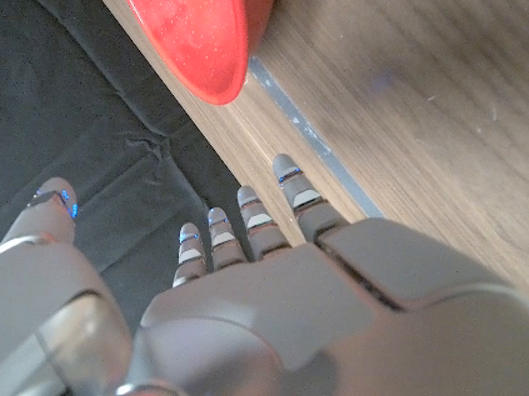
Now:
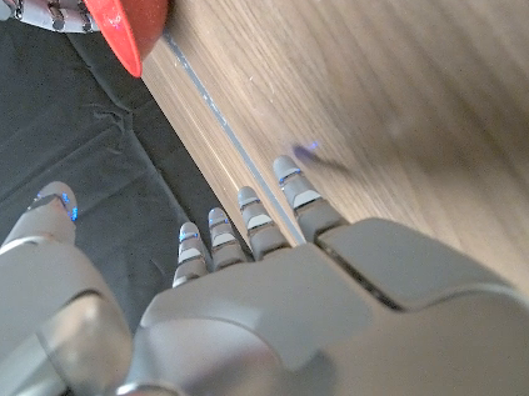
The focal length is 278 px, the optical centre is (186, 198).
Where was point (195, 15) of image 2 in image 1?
[317, 15]
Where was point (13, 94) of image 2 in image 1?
[38, 128]
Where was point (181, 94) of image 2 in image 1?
[246, 116]
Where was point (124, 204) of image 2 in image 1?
[167, 241]
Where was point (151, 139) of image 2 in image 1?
[193, 165]
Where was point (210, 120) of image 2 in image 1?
[294, 146]
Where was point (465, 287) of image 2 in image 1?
on the gripper
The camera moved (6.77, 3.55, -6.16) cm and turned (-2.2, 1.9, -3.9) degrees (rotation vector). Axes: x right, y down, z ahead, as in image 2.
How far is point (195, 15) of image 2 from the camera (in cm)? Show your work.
In image 1: (317, 15)
Lens distortion: small, but non-square pixels can throw off triangulation
Depth by eye: about 21.6 cm
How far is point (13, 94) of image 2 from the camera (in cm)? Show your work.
In image 1: (38, 128)
Lens distortion: small, but non-square pixels can throw off triangulation
Depth by eye: about 55.2 cm
